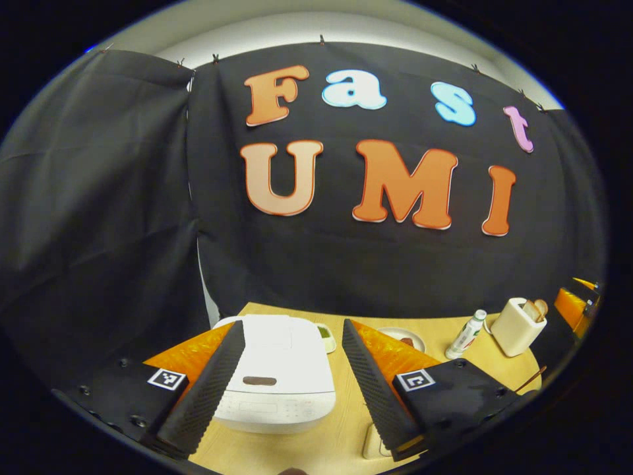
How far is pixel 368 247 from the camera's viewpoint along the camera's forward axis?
724 millimetres

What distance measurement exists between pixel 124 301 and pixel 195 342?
0.74 m

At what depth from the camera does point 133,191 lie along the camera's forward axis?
51.7 cm

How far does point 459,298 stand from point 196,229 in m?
1.25

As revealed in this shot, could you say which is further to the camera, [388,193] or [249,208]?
[249,208]

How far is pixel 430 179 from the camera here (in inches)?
23.88

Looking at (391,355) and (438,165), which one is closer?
(391,355)

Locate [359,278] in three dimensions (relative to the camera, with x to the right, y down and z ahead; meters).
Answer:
(0.163, 0.173, 0.762)

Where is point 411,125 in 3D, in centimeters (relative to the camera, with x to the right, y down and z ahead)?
(33.7, -43.5, 57.6)

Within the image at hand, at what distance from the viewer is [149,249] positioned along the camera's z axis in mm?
626

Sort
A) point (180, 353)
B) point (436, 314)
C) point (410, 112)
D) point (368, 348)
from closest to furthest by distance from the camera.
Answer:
point (180, 353)
point (368, 348)
point (410, 112)
point (436, 314)

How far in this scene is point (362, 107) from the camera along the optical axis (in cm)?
60.8

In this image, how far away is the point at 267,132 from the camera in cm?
72.1

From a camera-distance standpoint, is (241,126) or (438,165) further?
(241,126)

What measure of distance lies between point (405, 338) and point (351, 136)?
793 millimetres

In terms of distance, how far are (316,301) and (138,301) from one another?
0.73 meters

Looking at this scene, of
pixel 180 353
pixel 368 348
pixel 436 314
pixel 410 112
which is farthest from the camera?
pixel 436 314

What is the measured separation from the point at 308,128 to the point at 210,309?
1197 mm

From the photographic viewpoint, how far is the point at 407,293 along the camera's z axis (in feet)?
2.35

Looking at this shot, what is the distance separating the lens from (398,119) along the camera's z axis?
1.919 feet

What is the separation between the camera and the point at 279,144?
28.47 inches

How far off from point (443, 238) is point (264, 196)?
686mm

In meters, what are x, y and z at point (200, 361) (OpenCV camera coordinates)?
(-0.058, 0.073, 0.078)
